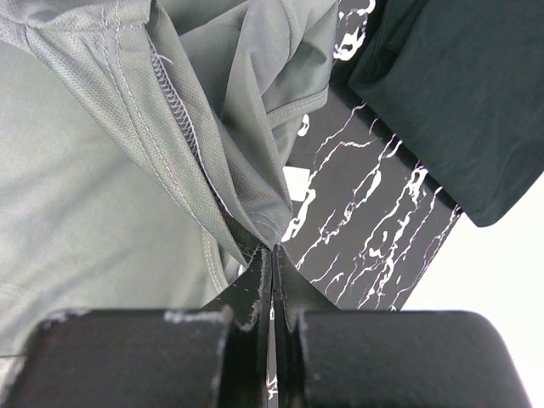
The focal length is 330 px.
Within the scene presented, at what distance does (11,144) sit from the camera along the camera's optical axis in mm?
190

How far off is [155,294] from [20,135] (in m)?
0.141

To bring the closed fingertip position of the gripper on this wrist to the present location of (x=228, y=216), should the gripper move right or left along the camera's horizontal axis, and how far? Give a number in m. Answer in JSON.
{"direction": "left", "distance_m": 0.019}

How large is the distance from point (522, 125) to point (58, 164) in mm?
424

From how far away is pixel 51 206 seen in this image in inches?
8.25

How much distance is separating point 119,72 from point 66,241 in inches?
5.89

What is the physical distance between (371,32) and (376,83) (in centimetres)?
5.5

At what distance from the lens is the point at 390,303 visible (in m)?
0.396

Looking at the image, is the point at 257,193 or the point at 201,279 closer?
the point at 257,193

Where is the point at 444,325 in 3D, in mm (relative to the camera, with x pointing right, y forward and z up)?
(17, 32, -12)

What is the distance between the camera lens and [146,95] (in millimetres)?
121

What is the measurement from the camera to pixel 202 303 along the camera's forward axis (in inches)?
10.80

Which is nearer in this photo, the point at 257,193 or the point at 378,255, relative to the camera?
the point at 257,193

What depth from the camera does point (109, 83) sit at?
119mm

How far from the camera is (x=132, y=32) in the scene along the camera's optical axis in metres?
0.121

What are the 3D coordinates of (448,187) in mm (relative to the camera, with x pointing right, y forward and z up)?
(177, 339, 21)

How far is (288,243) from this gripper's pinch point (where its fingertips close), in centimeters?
15.2

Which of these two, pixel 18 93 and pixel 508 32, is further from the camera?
pixel 508 32

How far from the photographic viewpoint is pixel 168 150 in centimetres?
12.6

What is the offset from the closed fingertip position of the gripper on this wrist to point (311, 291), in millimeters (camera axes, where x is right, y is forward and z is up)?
(12, -57, -4)

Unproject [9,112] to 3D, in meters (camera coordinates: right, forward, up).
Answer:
(-0.149, 0.185, 0.053)

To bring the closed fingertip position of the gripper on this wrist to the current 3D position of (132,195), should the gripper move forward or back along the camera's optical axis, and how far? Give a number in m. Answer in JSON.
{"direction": "forward", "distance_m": 0.080}

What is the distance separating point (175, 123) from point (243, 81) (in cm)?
5.6

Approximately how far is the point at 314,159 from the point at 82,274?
0.642 ft

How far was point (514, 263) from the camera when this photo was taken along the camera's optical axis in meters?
0.377

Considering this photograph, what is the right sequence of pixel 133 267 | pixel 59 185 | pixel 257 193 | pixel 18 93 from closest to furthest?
pixel 257 193, pixel 18 93, pixel 59 185, pixel 133 267

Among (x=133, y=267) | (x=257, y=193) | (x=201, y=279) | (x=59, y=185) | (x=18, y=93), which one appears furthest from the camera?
(x=201, y=279)
